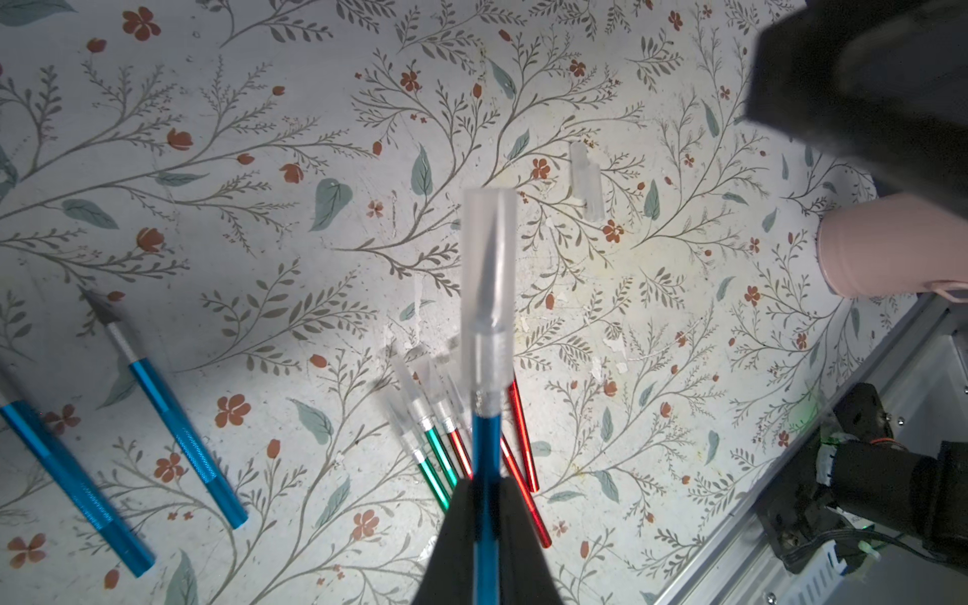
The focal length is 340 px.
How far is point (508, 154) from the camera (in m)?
0.25
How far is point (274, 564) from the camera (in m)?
0.18
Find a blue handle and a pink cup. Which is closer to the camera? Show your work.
Blue handle: pixel (153, 385), depth ≈ 16.7 cm
Pink cup: pixel (865, 250), depth ≈ 32.4 cm
Compare the depths: 16.7 < 32.4
Closer to the camera: blue handle
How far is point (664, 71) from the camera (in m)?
0.30
